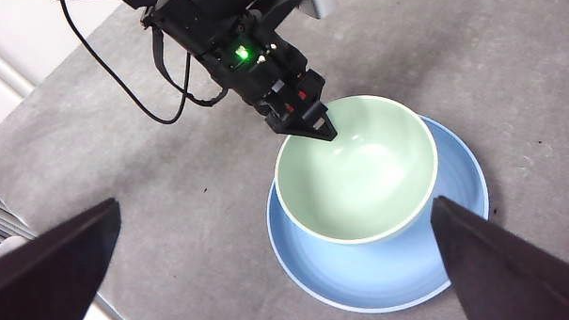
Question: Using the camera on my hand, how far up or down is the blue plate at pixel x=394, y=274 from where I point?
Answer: 7.4 in down.

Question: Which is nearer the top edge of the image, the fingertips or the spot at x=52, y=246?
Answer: The fingertips.

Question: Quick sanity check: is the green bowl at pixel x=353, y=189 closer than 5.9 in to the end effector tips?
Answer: No.

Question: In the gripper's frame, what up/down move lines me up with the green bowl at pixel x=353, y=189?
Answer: 5.5 in down.

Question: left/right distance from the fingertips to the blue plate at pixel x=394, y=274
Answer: 3.9 in to the right.

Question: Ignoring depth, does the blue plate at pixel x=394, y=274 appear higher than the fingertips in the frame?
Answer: No.

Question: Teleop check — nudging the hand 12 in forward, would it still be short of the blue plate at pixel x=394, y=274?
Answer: No.

